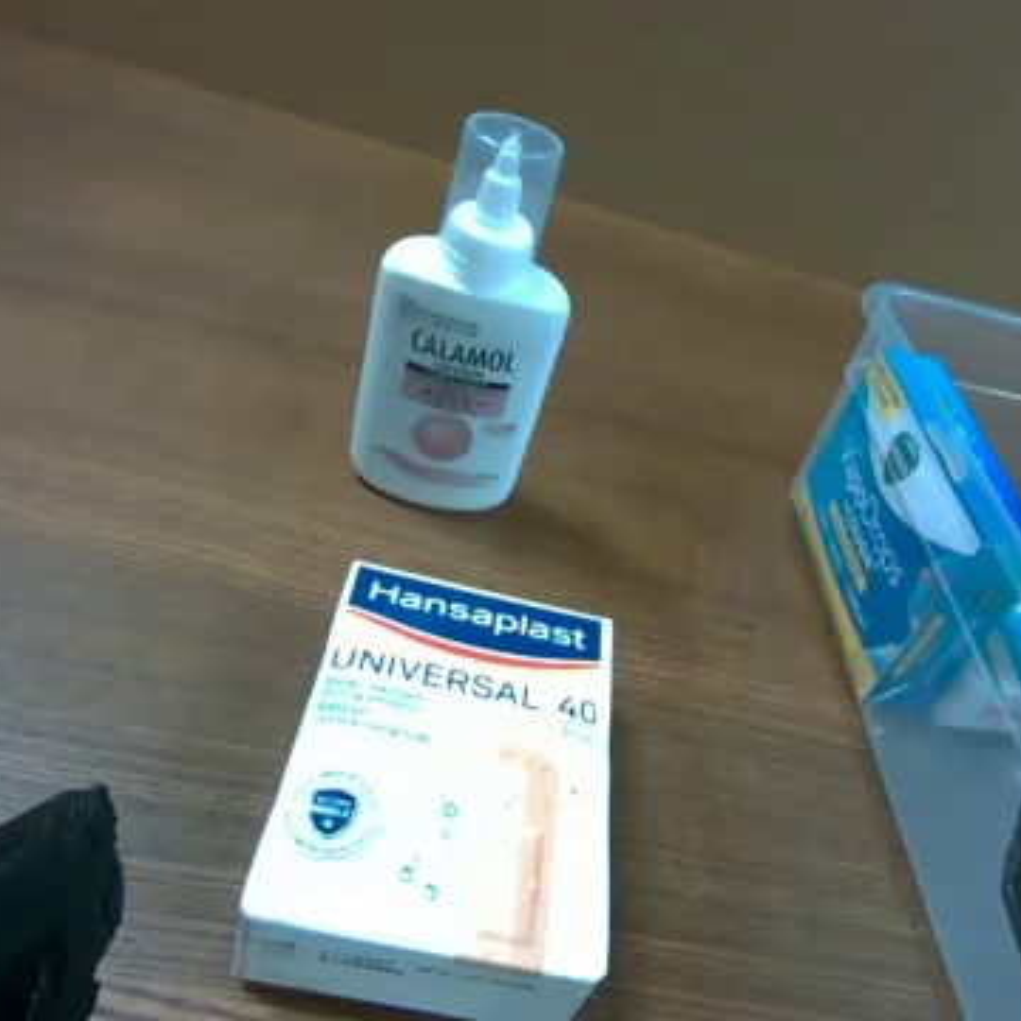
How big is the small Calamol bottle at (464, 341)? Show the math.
Real size ~ 13.7 cm
Endpoints: (432, 506), (509, 117)
Size in the image = sqrt((509 - 432)**2 + (506 - 117)**2) = 397 px
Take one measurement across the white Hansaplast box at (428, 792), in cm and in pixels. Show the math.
Real size ~ 7.9 cm
Endpoints: (288, 768), (609, 824)
Size in the image = sqrt((609 - 288)**2 + (824 - 768)**2) = 326 px
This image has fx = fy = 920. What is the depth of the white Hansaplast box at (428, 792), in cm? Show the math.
Distance from the camera = focal length * real size / size in the image = 920 * 7.9 / 326 = 22.3 cm
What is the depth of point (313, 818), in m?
0.21
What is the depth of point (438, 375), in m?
0.30
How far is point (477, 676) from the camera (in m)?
0.25
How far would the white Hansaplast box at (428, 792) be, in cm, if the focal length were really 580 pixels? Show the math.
Distance from the camera = focal length * real size / size in the image = 580 * 7.9 / 326 = 14.1 cm
